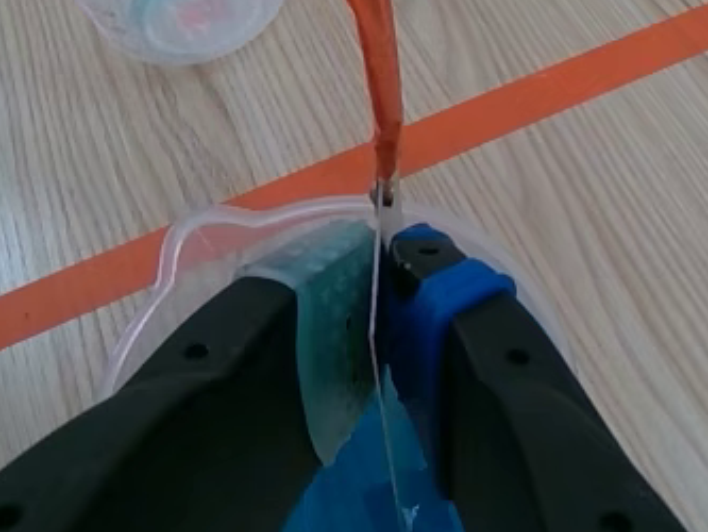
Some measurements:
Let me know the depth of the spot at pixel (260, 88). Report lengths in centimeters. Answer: 31 cm
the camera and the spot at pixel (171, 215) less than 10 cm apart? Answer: No
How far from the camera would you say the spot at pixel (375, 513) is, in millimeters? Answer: 156 mm
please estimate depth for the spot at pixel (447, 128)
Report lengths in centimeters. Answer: 29 cm
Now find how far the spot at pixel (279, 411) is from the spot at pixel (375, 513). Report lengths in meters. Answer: 0.06 m
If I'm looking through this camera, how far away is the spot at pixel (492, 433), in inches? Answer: 3 in
